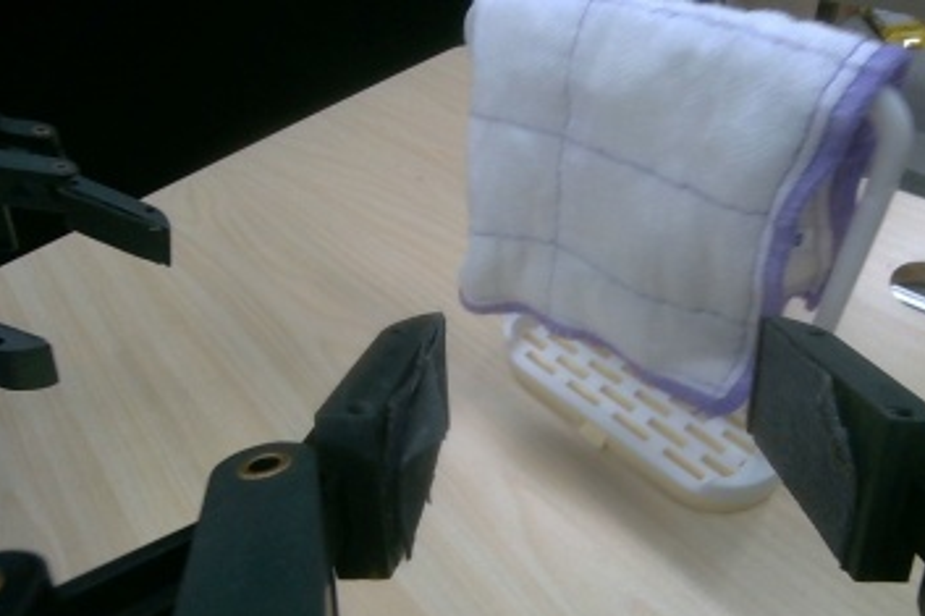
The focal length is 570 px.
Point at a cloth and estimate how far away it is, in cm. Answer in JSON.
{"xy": [672, 140], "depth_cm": 16.8}
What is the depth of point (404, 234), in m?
0.43
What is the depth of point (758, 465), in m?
0.25
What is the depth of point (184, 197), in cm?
49.4
